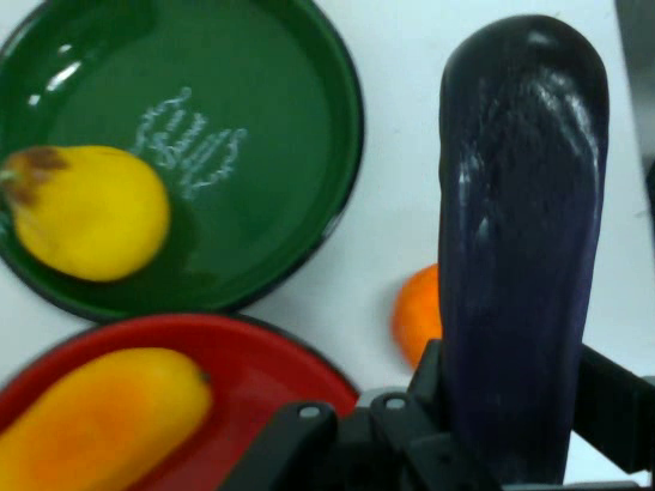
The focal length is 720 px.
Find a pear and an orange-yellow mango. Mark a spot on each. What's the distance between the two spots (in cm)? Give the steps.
Pear: pixel (84, 212), depth ≈ 32.7 cm
Orange-yellow mango: pixel (90, 437), depth ≈ 34.9 cm
Offset in the image plane ≈ 10.6 cm
Depth offset = 34.9 - 32.7 = 2.2 cm
Total distance = √(offset in the image plane² + depth offset²) = √(10.6² + 2.2²) = 10.8 cm
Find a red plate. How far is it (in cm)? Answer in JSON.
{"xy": [258, 359], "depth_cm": 37.3}
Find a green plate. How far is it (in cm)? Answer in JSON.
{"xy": [276, 120], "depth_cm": 38.9}
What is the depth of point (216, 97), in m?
0.391
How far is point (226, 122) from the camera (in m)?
0.390
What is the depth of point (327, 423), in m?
0.145
